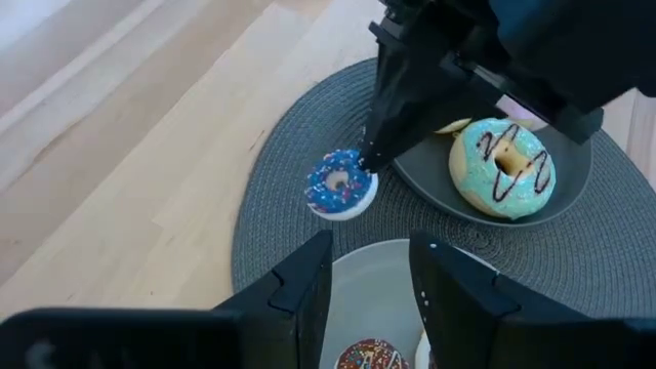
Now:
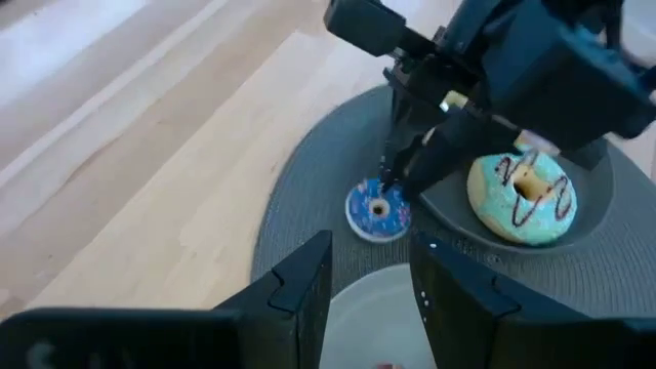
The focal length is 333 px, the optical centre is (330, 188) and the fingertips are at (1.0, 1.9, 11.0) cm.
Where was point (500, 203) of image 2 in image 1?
[481, 179]
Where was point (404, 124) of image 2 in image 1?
[392, 89]
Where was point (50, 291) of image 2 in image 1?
[19, 279]
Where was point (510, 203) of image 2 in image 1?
[491, 179]
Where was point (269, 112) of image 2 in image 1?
[247, 89]
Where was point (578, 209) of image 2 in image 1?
[557, 183]
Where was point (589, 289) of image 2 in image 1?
[566, 261]
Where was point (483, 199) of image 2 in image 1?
[464, 174]
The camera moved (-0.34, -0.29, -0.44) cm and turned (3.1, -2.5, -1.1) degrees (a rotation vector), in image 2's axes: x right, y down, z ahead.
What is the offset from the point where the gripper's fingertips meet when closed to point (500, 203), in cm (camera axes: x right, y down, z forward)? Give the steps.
Same point in image 1: (481, 179)
Lens distortion: small
With the camera's turn undone = (481, 179) rotated by (-3.1, 2.5, 1.1) degrees = (499, 200)
Parallax in y = 200 - 203 = -3 px, too small to triangulate
Estimated depth ≈ 24.4 cm
Right of the camera = (x - centre x) · depth / focal length = (500 - 330) · 24.4 / 333 = 12.5 cm
Down from the camera = (y - centre y) · depth / focal length = (203 - 188) · 24.4 / 333 = 1.1 cm
From the fingertips = (right, down, depth) - fingertips = (12.5, 1.1, 24.4) - (1.0, 1.9, 11.0) = (11.5, -0.8, 13.4) cm
If I closed now, would that point be between the fingertips? no
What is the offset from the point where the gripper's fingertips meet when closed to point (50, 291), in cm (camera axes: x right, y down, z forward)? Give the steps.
Same point in image 1: (19, 279)
Lens distortion: small
With the camera's turn undone = (19, 279) rotated by (-3.1, 2.5, 1.1) degrees = (39, 289)
Parallax in x = 39 - 50 = -11 px
Pixels from centre = 39 - 330 = -291 px
Depth = (focal length · move right - pixels from centre · move ahead) / parallax = (333 · (-0.34) - (-291) · (-0.44)) / (-11) = (-113.22 - 128.04) / (-11) = -241.26 / (-11) = 21.9 cm
Right of the camera ≈ -18.7 cm
Down from the camera ≈ 6.9 cm
From the fingertips = (right, down, depth) - fingertips = (-18.7, 6.9, 21.9) - (1.0, 1.9, 11.0) = (-19.7, 5.0, 10.9) cm
If I closed now, would that point be between the fingertips? no
